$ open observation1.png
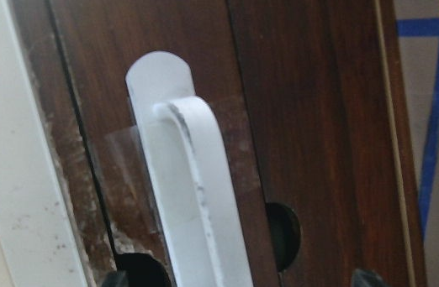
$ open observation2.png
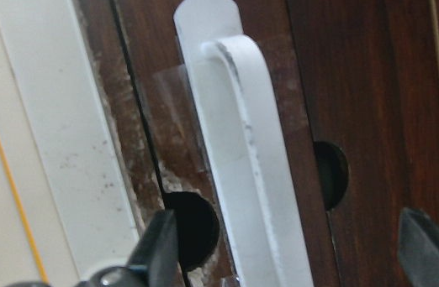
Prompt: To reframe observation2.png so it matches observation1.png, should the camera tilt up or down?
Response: up

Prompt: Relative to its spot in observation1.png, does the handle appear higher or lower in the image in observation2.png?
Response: higher

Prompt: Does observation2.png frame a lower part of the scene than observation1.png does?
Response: yes

